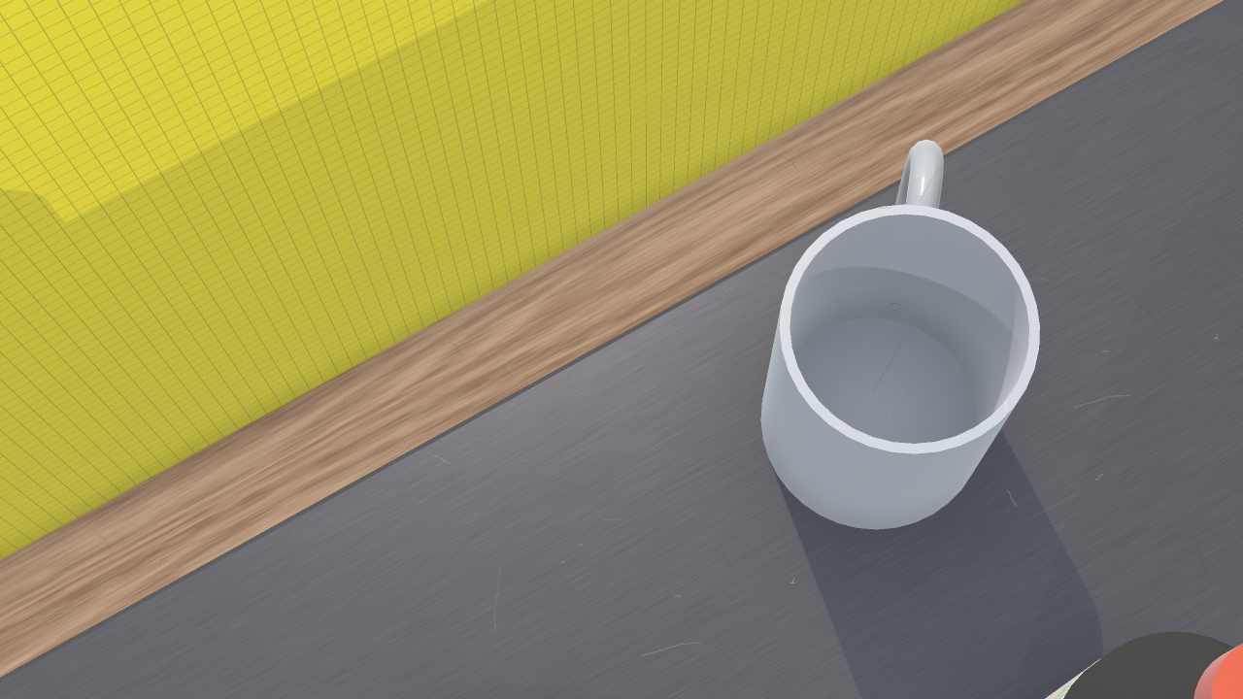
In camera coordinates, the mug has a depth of seventy-four centimetres.
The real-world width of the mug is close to eight centimetres.
